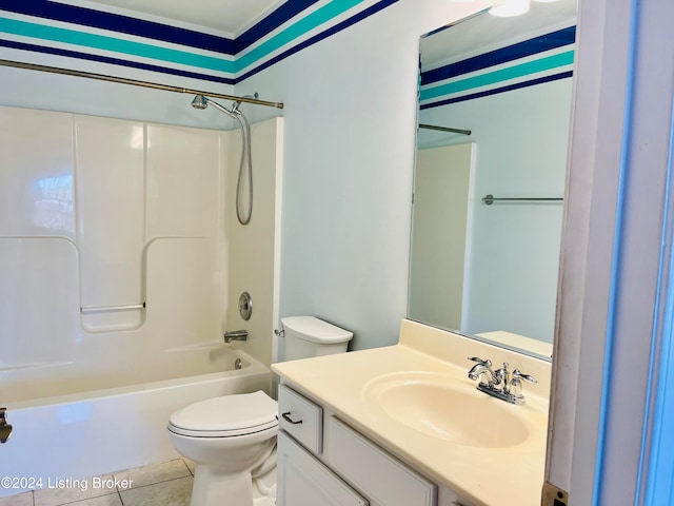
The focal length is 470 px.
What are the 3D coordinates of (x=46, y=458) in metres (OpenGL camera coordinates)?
(-1.33, -0.94, -2.15)

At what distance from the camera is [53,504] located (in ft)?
6.71

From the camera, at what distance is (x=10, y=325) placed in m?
2.67

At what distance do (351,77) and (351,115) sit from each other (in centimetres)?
16

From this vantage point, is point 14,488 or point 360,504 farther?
point 14,488

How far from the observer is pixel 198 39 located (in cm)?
309

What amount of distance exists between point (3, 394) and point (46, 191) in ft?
3.77

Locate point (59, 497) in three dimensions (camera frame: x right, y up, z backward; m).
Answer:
(-1.24, -1.09, -2.10)

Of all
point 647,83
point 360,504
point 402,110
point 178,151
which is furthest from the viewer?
point 178,151

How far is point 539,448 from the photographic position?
3.32 feet

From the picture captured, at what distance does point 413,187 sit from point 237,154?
1681mm

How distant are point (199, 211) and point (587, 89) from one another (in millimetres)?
2893

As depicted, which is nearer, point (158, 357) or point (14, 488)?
point (14, 488)

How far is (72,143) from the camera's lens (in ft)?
8.94

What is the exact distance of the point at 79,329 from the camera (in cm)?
284

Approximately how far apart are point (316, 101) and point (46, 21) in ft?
5.57

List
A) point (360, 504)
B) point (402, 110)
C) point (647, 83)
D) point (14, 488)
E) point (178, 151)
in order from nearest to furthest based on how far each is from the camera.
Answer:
point (647, 83), point (360, 504), point (402, 110), point (14, 488), point (178, 151)

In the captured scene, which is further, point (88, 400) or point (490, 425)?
point (88, 400)

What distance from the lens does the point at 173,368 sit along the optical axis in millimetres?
3059

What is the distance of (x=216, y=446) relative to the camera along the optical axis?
1.83 metres

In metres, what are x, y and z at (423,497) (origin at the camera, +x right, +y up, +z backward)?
(0.17, -0.49, -0.94)

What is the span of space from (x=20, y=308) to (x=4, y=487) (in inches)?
39.4

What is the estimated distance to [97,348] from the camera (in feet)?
9.46
